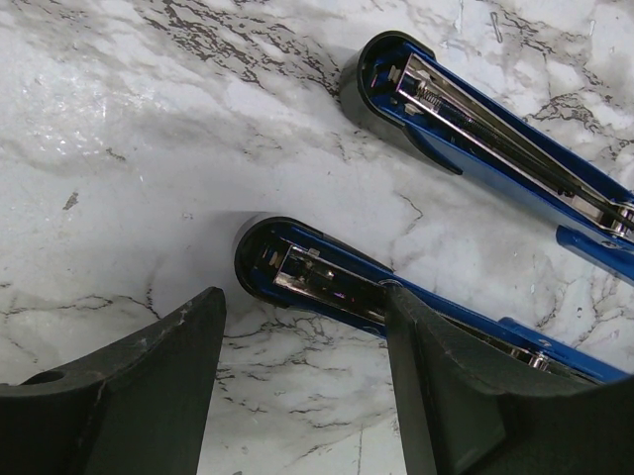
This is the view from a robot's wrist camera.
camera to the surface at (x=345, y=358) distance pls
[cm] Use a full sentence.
From the viewpoint of this photo, the surface at (x=345, y=358) is 18 cm away.
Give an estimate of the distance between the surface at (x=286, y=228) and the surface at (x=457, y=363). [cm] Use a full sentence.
In the real scene, the surface at (x=286, y=228) and the surface at (x=457, y=363) are separated by 8 cm, point to point.
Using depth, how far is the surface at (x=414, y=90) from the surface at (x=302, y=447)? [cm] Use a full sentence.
The surface at (x=414, y=90) and the surface at (x=302, y=447) are 15 cm apart.
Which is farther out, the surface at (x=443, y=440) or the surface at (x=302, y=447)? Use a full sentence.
Looking at the surface at (x=443, y=440) and the surface at (x=302, y=447), the one further back is the surface at (x=302, y=447).
